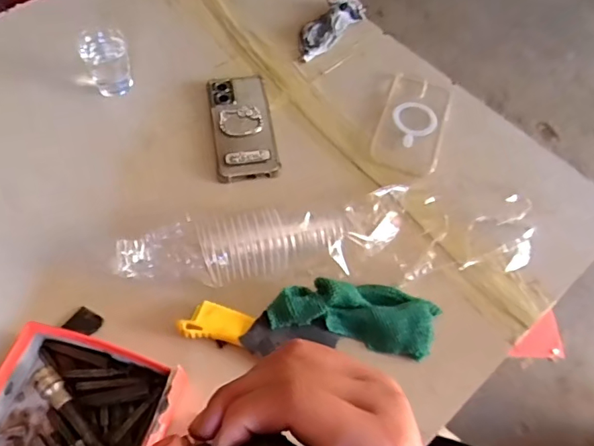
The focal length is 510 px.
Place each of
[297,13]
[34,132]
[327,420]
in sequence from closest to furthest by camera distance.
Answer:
[327,420], [34,132], [297,13]

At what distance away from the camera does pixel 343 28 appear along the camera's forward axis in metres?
0.753

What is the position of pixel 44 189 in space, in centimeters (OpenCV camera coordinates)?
(-29.5, -3.9, 59.5)

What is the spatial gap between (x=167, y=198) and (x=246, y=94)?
17.8 cm

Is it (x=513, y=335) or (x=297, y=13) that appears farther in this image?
(x=297, y=13)

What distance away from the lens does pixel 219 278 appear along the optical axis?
1.662ft

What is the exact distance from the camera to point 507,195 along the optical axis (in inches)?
22.72

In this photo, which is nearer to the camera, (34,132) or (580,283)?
(34,132)

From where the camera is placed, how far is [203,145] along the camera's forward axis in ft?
2.048

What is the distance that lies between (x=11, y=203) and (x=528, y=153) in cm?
63.0

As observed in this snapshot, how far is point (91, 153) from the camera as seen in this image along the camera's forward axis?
0.621m

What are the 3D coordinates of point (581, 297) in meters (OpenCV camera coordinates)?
(0.569, 0.150, 1.014)

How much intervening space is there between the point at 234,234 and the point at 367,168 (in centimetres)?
21.1

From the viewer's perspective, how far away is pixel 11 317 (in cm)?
51.3

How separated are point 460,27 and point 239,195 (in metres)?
1.066

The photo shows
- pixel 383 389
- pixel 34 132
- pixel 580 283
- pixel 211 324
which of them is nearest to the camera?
pixel 383 389

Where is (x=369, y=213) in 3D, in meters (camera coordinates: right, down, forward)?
(0.080, -0.010, 0.564)

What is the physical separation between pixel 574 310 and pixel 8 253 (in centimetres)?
98.8

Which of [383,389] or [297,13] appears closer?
[383,389]

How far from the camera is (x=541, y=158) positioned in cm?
63.9

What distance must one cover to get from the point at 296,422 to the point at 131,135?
51.0 cm

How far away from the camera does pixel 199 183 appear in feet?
1.981

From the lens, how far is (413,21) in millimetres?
1496
